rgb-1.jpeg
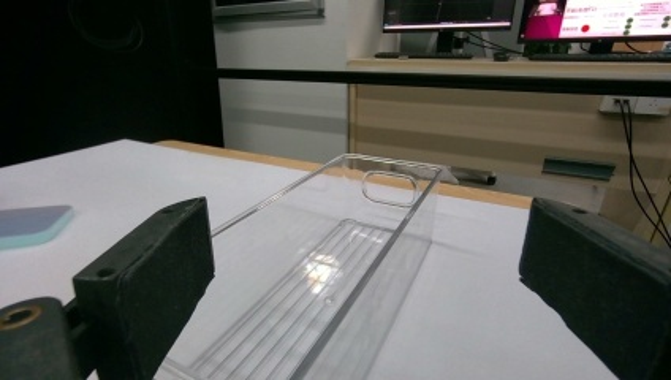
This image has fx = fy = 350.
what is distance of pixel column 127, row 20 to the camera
1.36 m
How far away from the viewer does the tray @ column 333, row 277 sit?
0.27 m
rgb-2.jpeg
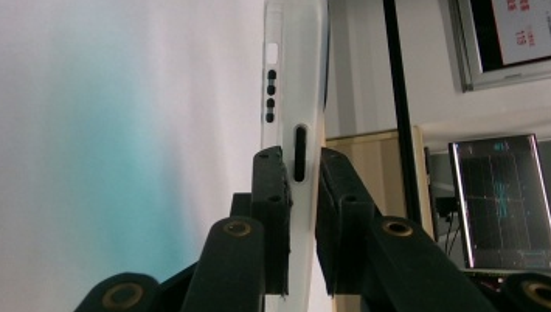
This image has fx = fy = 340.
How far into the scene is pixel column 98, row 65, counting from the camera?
0.15 m
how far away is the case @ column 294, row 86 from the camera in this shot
0.08 m
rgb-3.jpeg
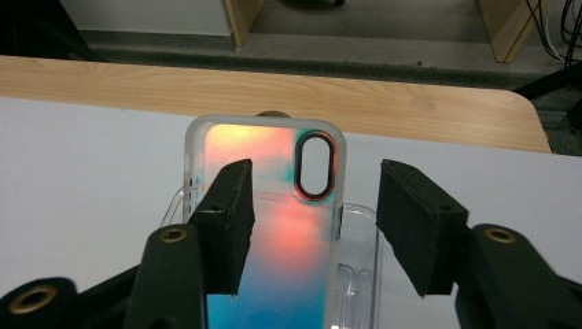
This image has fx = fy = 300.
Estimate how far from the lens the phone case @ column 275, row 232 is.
0.12 m
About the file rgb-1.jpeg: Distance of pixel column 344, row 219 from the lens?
0.36 m
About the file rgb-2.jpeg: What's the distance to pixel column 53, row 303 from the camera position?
0.12 m
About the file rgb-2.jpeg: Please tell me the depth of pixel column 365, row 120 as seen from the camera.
1.45 m
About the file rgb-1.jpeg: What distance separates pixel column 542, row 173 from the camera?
1.29 m
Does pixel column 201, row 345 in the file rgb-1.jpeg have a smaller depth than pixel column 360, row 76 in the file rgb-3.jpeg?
yep
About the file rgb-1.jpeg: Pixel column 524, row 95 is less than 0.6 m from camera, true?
nope
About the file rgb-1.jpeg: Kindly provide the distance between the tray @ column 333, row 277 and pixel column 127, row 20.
1.56 m
